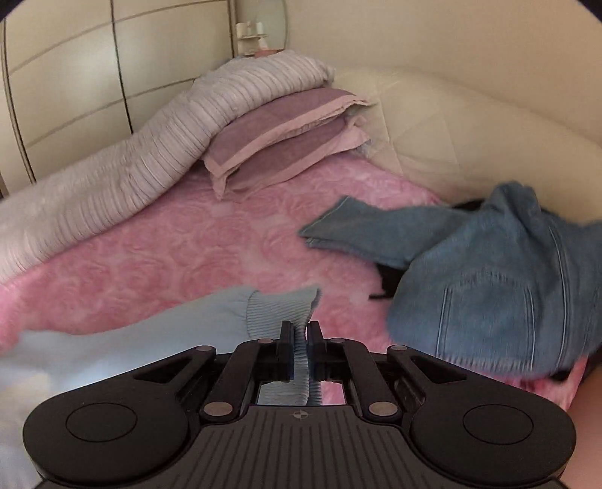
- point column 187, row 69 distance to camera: 53.3 inches.
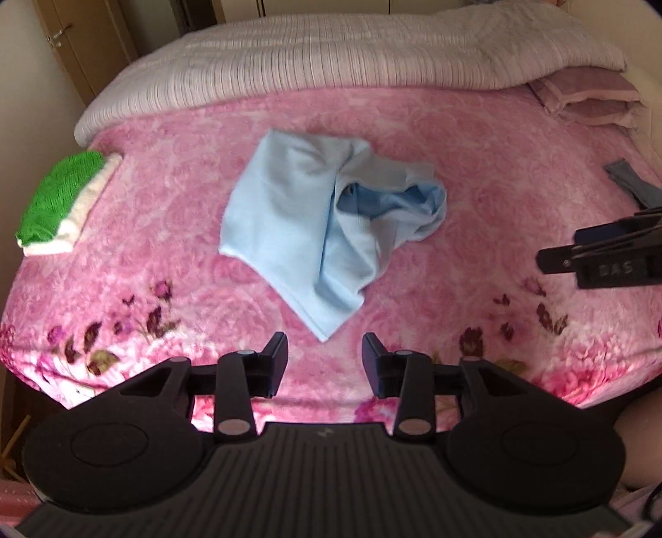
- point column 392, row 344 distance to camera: 15.6 inches.
